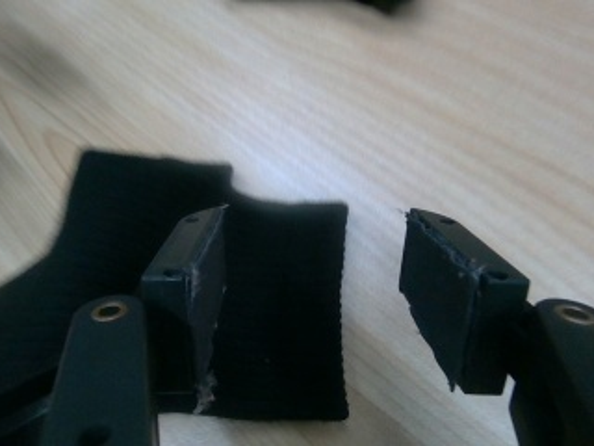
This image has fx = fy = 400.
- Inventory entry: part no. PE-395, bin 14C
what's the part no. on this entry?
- The part number is PE-395.
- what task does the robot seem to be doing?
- Probably picking up dark fabric
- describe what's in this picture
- Two black gripper fingers are over a light wood-grain surface with a dark ribbed piece of fabric lying on it, and a blurry dark shape sits at the top edge.
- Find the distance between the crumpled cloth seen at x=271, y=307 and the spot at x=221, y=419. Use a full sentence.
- The distance of the crumpled cloth seen at x=271, y=307 from the spot at x=221, y=419 is about 33 mm.
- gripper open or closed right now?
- Open, jaws spread apart
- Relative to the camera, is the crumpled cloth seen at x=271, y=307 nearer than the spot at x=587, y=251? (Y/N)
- Y
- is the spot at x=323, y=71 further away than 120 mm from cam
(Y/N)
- Y
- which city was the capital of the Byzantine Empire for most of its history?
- Constantinople
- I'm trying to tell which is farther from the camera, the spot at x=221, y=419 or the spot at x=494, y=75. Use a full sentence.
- Ranking the spot at x=221, y=419 and the spot at x=494, y=75 by depth, the farther comes out as the spot at x=494, y=75.
